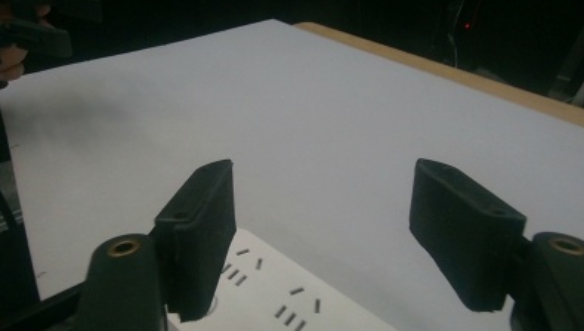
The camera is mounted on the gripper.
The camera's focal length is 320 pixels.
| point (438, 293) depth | 209 mm |
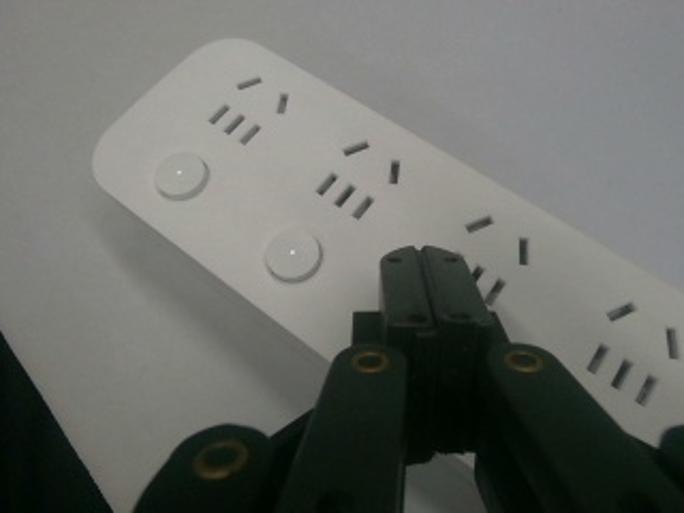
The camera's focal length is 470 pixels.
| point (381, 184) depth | 132 mm |
